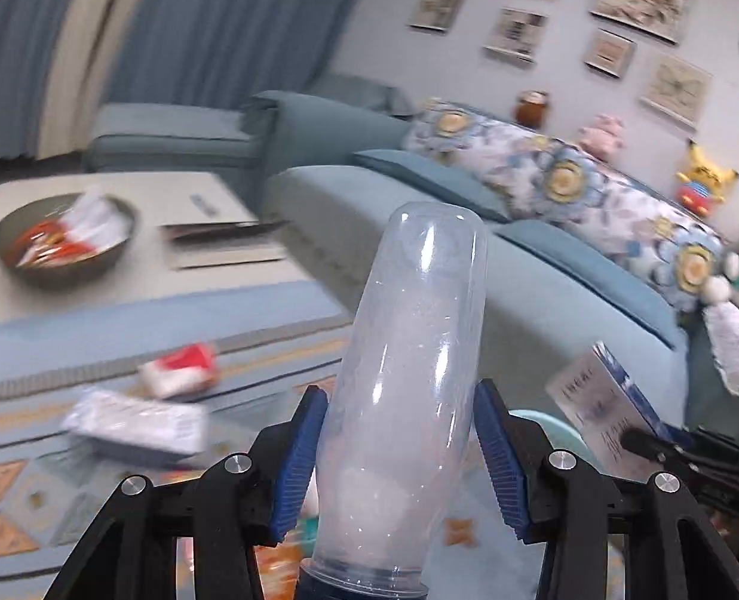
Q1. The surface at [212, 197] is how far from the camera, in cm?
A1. Roughly 83.5 centimetres.

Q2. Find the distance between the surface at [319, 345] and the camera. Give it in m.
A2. It's roughly 0.486 metres from the lens.

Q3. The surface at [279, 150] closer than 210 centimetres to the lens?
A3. Yes

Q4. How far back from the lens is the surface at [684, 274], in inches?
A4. Somewhere near 34.2 inches.

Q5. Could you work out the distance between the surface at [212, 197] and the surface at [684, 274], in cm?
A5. Approximately 141.9 centimetres.

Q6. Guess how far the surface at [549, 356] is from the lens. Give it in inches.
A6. I'd estimate 27.3 inches.

